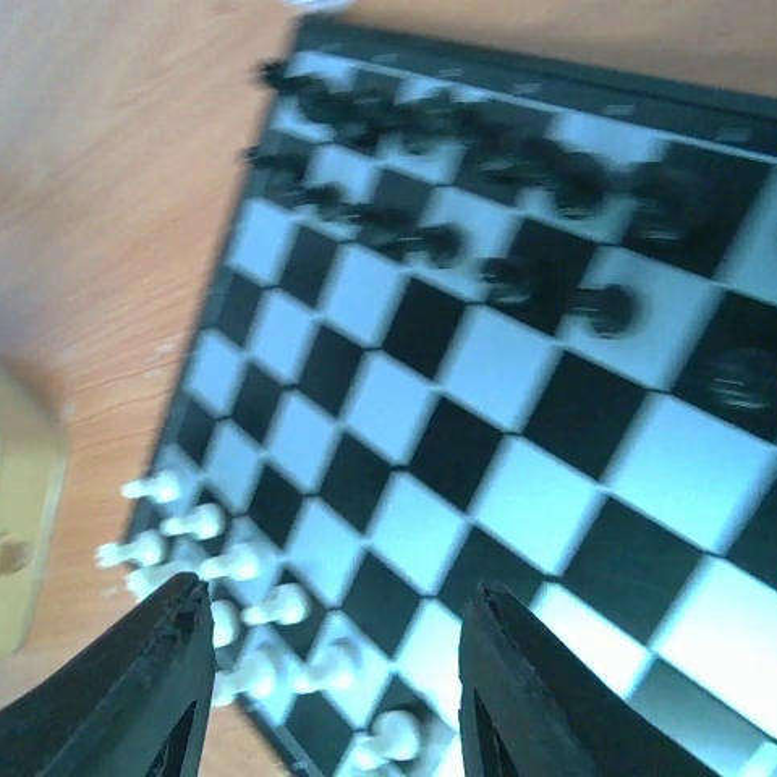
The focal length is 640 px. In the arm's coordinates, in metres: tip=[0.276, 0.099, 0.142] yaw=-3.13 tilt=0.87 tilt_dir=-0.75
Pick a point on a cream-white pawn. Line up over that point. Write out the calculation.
Cream-white pawn: pixel (287, 606)
Spot straight below the gripper: (607, 518)
Gap right in the picture ≈ -0.122 m
Gap up in the picture ≈ -0.043 m
Picture right, in the arm's axes = (cos(yaw), sin(yaw)) = (cos(-3.13), sin(-3.13)) = (-1.000, -0.012)
Picture up, in the arm's axes = (-sin(yaw), cos(yaw)) = (0.012, -1.000)
Move = gap right · picture right + gap up · picture up = -0.122 · (-1.000, -0.012) + (-0.043) · (0.012, -1.000) = (0.121, 0.044) m
New position = tip + move = (0.276, 0.099) + (0.121, 0.044) = (0.397, 0.143) m
Length of the move = √(0.121² + 0.044²) = 0.129 m
Lined up before the move (within 0.02 m)? 0.129 ≥ 0.02, so no
